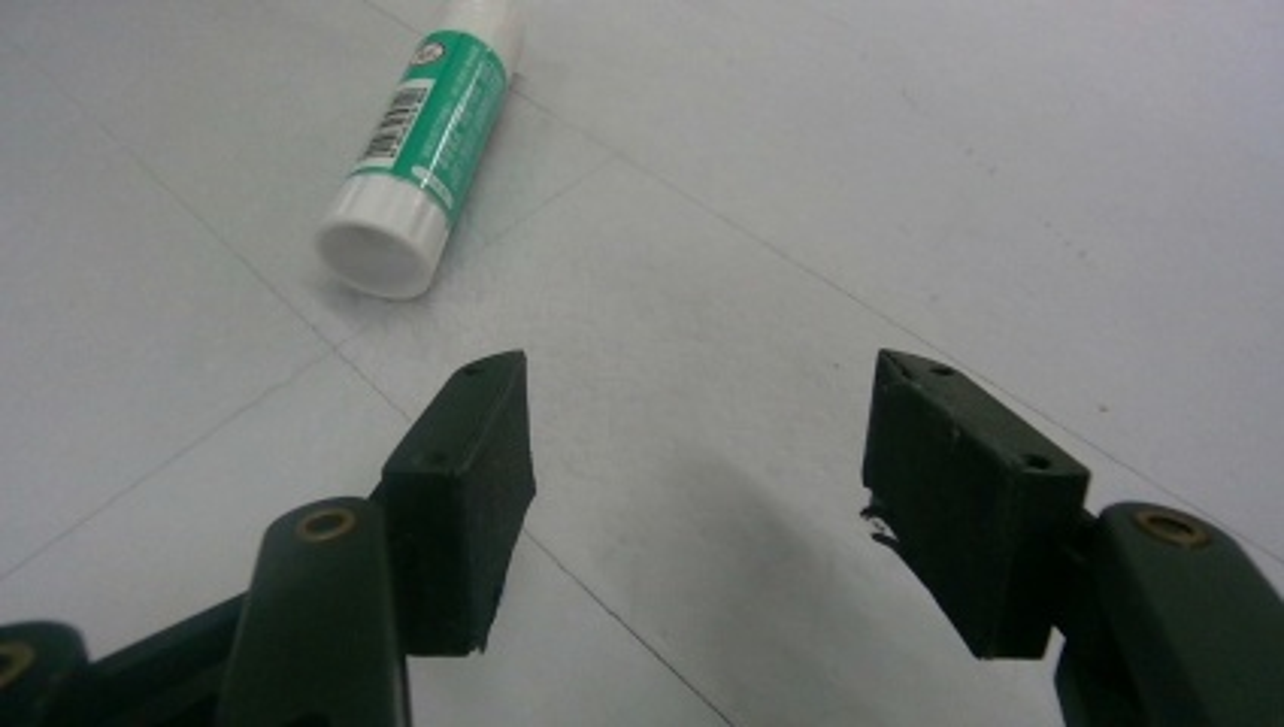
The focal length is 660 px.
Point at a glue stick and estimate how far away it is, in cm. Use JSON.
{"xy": [389, 219], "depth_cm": 13.5}
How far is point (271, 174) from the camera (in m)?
0.175
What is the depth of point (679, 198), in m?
0.176
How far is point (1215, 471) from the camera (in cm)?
13.9
